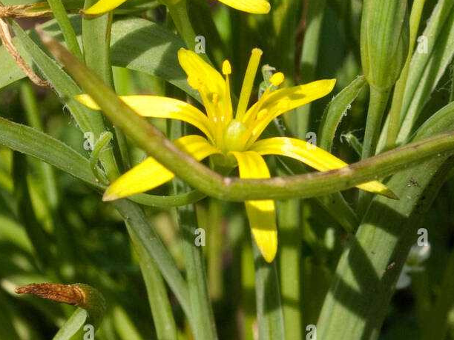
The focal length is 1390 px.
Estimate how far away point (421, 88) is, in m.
0.15
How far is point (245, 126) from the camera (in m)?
0.14
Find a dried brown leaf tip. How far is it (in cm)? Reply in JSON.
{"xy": [66, 294], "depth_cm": 14.0}
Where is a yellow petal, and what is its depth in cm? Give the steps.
Position in the image: (311, 158)
Edge pixels: (257, 142), (392, 192)
Size in the image = sqrt((392 - 257)^2 + (192 - 142)^2) = 144 px
Real size: about 1.4 cm
Depth = focal length * real size / size in the image = 1390 * 1.4 / 144 = 13.5 cm
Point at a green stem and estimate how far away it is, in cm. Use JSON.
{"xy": [415, 26], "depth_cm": 14.1}
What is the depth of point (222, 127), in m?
0.14
